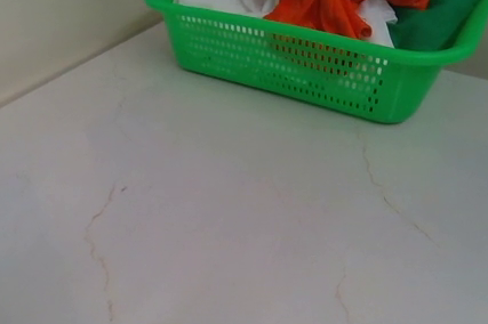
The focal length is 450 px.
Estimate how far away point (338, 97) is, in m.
0.486
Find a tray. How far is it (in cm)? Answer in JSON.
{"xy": [327, 58], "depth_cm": 45.6}
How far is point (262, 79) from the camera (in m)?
0.526
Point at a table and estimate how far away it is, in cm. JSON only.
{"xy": [213, 240], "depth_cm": 37.1}
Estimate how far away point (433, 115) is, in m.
0.500
